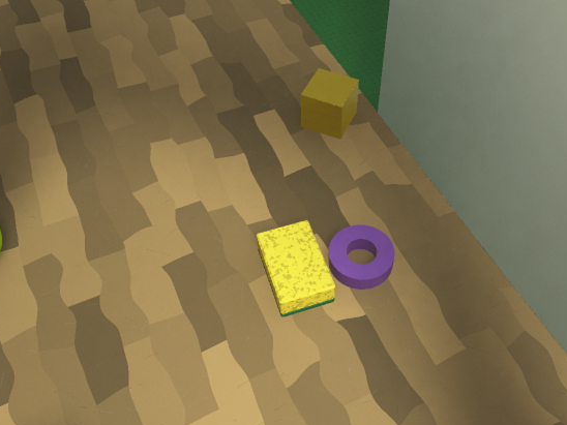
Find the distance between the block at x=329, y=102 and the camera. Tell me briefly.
Close to 0.720 m.
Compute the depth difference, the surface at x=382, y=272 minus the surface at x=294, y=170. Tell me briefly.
I'd say -0.114 m.
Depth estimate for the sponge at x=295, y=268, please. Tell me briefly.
About 0.609 m from the camera.
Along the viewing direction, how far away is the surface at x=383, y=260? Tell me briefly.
0.624 m, roughly.
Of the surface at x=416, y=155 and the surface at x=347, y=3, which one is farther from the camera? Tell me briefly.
The surface at x=347, y=3 is further away.
